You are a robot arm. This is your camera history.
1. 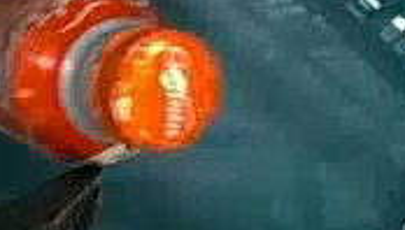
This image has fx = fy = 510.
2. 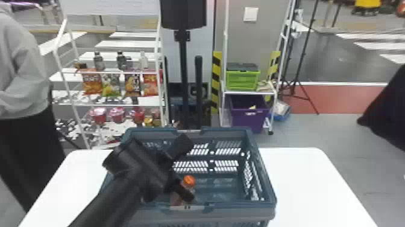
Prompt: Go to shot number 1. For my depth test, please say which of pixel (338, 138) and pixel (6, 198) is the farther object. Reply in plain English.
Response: Between pixel (338, 138) and pixel (6, 198), the one lying at greater depth is pixel (338, 138).

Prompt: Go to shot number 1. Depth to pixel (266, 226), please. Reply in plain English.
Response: The scene depth at pixel (266, 226) is 0.310 meters.

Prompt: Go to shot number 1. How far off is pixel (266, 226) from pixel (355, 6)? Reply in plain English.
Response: The direct distance between pixel (355, 6) and pixel (266, 226) works out to 0.145 meters.

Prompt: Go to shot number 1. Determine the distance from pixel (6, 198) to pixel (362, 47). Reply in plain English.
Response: Measured point to point, pixel (6, 198) and pixel (362, 47) are 0.220 meters apart.

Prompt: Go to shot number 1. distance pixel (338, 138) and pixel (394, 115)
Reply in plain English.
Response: The direct distance between pixel (338, 138) and pixel (394, 115) works out to 0.046 meters.

